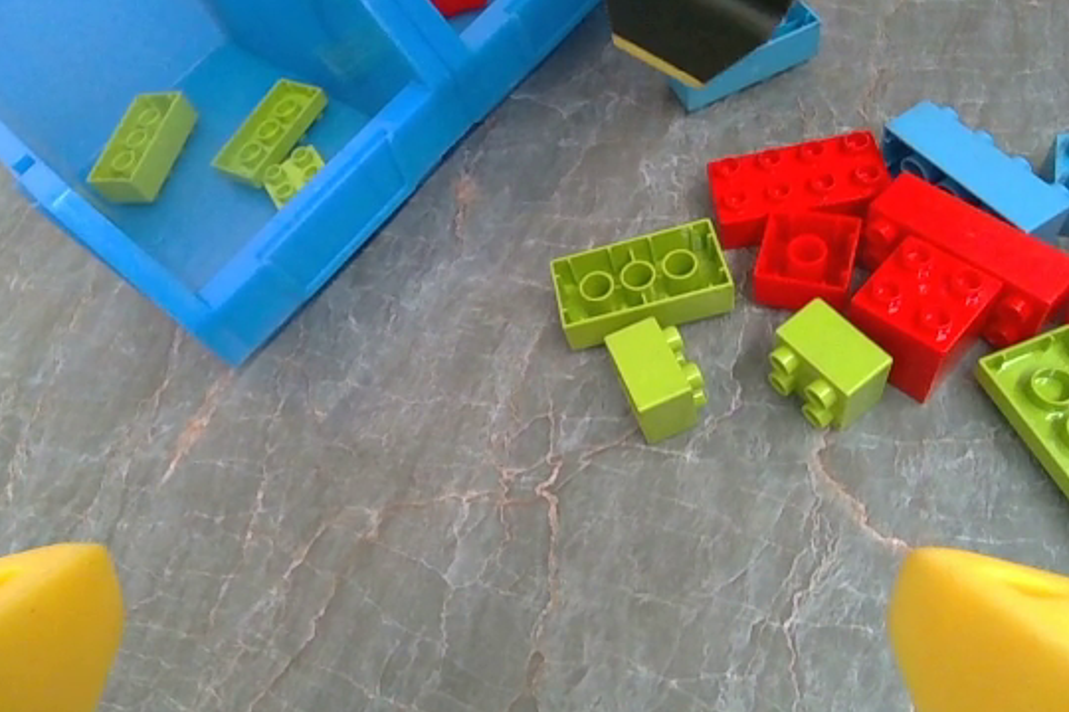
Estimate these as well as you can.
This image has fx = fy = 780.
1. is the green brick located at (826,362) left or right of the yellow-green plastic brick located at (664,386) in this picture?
right
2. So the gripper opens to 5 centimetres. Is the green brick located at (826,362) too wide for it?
no
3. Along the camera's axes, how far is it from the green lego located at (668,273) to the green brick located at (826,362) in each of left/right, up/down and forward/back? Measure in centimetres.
right 4.1 centimetres, down 2.9 centimetres, back 4.3 centimetres
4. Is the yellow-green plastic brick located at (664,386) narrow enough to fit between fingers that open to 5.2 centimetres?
yes
